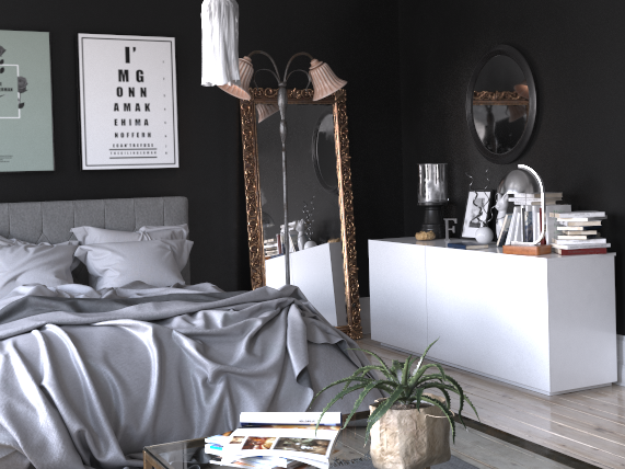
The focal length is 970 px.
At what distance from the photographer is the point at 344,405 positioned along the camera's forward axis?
5.39m

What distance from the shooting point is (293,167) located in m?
8.33

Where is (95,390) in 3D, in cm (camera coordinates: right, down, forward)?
(-106, 76, 491)

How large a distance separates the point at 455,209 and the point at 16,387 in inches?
168

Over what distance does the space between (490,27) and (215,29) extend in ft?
12.5

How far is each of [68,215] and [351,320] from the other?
255 cm

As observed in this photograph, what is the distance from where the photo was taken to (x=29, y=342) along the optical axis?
511 cm

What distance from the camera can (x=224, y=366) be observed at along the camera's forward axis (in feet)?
17.0

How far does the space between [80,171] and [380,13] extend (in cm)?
303

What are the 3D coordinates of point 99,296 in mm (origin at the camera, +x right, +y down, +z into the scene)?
(-1357, 391, 6368)

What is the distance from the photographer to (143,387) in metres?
5.07

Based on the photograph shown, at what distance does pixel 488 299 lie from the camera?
6.58 m

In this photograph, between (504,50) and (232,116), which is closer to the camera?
(504,50)

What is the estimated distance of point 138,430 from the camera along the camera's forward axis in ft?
16.4

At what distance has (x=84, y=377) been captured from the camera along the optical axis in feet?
16.2

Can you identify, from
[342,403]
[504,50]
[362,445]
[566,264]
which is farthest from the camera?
[504,50]

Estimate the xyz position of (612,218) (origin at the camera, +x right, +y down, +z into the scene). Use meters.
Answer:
(2.00, -0.10, 6.34)

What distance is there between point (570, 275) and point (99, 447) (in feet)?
9.92

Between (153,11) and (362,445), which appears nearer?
(362,445)

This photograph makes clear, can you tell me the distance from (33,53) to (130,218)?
144 cm

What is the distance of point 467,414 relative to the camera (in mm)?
5764

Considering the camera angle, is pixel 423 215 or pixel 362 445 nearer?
pixel 362 445

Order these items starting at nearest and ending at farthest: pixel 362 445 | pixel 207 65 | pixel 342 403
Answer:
pixel 362 445, pixel 207 65, pixel 342 403
